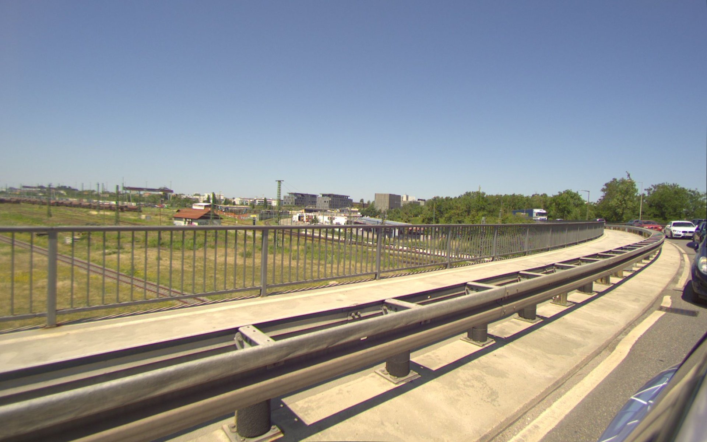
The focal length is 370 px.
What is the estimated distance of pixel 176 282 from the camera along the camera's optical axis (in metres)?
43.0

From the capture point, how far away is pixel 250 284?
1663 inches

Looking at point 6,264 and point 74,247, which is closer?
point 6,264

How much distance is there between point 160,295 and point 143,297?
219 centimetres

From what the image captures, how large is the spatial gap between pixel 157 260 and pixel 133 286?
17470 mm

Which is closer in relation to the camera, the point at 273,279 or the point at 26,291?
the point at 26,291

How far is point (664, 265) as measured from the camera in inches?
416

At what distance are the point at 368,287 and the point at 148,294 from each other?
77.8 feet

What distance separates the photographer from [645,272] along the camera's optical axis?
914cm

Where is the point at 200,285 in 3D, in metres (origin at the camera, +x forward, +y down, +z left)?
(41.11, 7.46, 16.64)

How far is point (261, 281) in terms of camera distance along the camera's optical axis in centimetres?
4461

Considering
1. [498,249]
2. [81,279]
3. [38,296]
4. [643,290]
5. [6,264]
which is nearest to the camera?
[643,290]

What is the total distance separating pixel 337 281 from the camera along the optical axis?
4393cm

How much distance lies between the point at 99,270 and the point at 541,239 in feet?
183

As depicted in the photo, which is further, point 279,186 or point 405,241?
point 279,186

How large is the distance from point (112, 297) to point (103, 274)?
1600 cm

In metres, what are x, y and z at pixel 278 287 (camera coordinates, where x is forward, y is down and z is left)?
(41.93, 7.75, 8.02)

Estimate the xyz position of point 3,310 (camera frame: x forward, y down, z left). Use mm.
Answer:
(29634, 7336, 27995)

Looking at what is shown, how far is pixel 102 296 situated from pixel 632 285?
4035 centimetres

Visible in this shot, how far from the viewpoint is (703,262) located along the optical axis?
639 centimetres

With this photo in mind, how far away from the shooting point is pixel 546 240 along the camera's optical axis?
12.9 m

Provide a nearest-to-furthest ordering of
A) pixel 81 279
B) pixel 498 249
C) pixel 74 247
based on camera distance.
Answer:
pixel 498 249 → pixel 81 279 → pixel 74 247

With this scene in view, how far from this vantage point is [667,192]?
6856 cm
